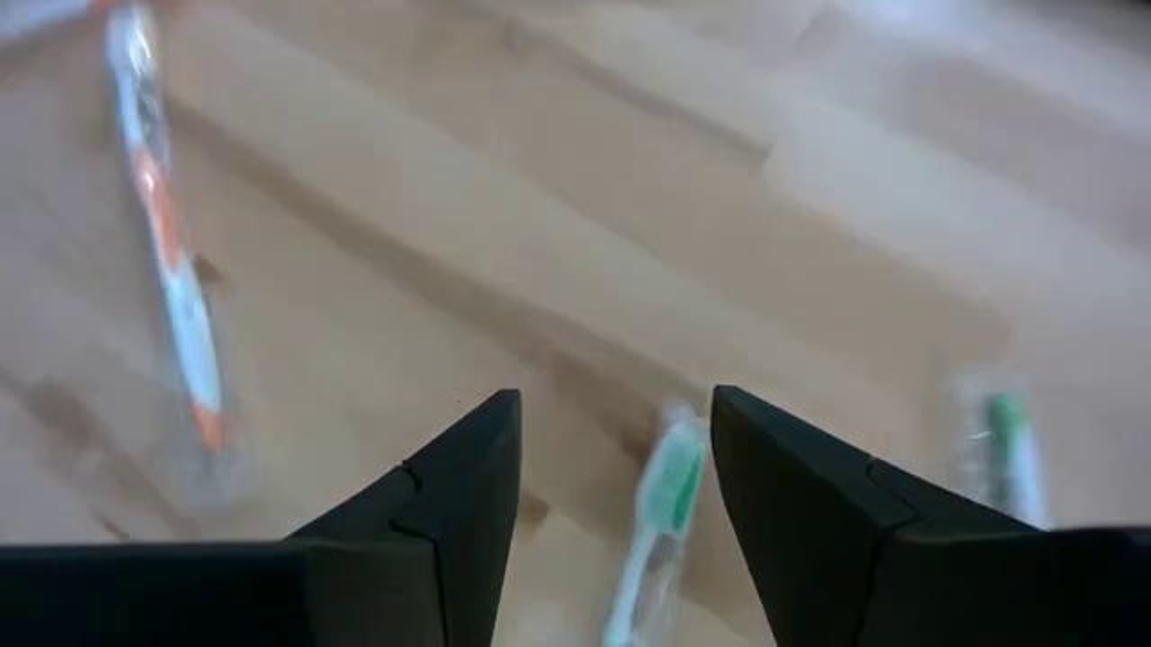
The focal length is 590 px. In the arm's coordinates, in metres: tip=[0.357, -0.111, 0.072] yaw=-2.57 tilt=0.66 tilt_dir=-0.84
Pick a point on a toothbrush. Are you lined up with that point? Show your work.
Toothbrush: at (673, 473)
Where the gripper would land if it went straight down: (635, 453)
Gap right in the image: about 0.011 m
Gap up in the image: about -0.007 m
Image right, in the arm's axes = (cos(yaw), sin(yaw)) = (cos(-2.57), sin(-2.57)) = (-0.841, -0.541)
Image up, in the arm's axes = (-sin(yaw), cos(yaw)) = (0.541, -0.841)
Move = gap right * image right + gap up * image up = 0.011 * (-0.841, -0.541) + (-0.007) * (0.541, -0.841) = (-0.013, 0.000) m
Target = tip + move = (0.357, -0.111) + (-0.013, 0.000) = (0.344, -0.111) m
Distance to move = sqrt((-0.013)^2 + 0.000^2) = 0.013 m
Lined up (within 0.02 m)? 0.013 < 0.02, so yes
